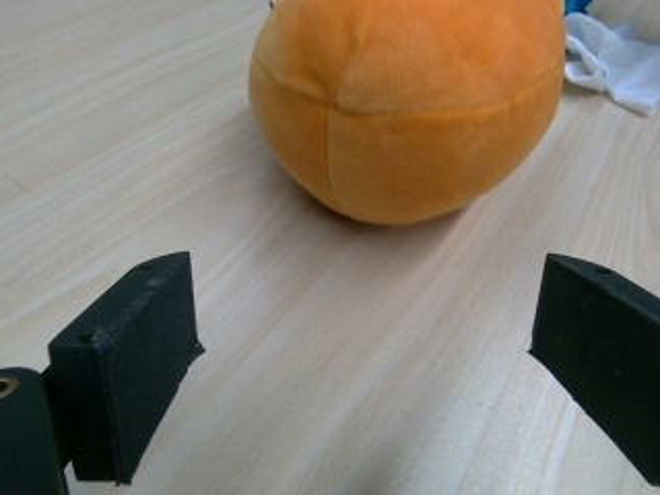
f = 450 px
the spot at pixel (326, 316) z-depth = 0.175 m.
less depth (the spot at pixel (130, 413) vs the spot at pixel (331, 421)) = The spot at pixel (130, 413).
the spot at pixel (531, 143) depth value = 0.164 m.
farther target (the spot at pixel (186, 407), the spot at pixel (401, 277)) = The spot at pixel (401, 277).
3D distance between the spot at pixel (326, 316) and the spot at pixel (331, 421) = 0.040 m.
